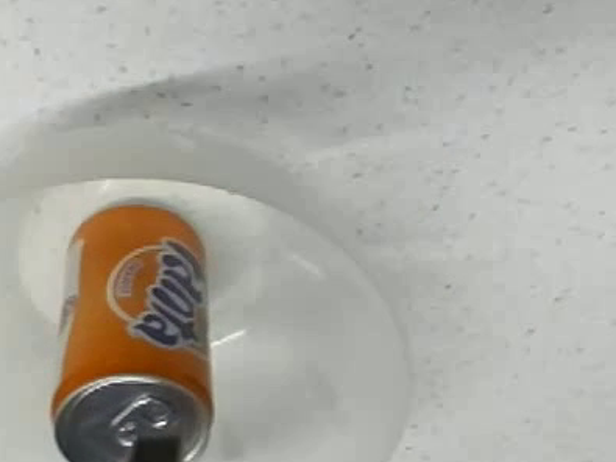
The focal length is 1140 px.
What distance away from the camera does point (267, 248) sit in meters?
0.481

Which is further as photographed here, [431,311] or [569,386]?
[569,386]

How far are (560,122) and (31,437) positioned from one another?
0.254 metres

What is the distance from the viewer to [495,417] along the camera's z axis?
0.552 meters

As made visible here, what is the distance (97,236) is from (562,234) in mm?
196

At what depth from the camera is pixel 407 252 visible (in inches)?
19.24

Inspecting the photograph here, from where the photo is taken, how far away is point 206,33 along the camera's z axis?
16.65 inches

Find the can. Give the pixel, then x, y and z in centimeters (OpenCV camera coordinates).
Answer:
[136,283], at (-6.2, 1.9, 41.3)

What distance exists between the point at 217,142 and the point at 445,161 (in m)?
0.092

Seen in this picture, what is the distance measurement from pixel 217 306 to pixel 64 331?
9.6 centimetres

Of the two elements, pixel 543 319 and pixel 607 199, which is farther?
pixel 543 319

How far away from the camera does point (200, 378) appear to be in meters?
0.392

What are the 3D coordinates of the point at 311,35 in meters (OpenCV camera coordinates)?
(0.001, -0.071, 0.428)

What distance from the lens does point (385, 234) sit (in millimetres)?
481

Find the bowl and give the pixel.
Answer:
(315, 400)

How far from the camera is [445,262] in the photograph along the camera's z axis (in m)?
0.494

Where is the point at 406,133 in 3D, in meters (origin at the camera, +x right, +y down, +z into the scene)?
(0.038, -0.038, 0.455)

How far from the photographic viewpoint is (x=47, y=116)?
0.436 m

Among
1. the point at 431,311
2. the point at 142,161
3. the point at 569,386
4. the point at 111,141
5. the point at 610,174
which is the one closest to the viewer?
the point at 142,161
